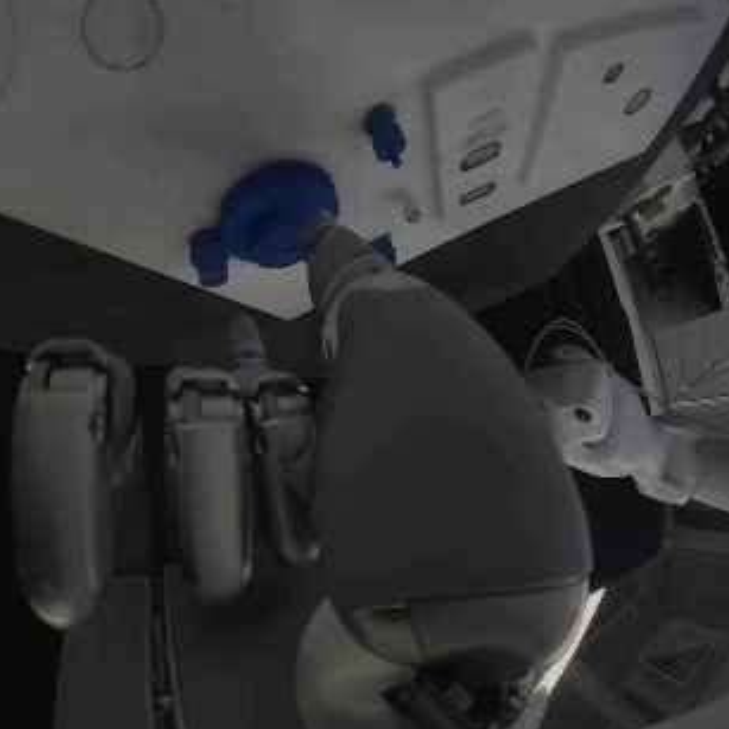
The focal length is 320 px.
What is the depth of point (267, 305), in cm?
27.3
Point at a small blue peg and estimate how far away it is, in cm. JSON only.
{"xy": [383, 131], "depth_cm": 11.9}
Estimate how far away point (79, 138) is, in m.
0.08
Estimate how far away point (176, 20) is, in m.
0.07
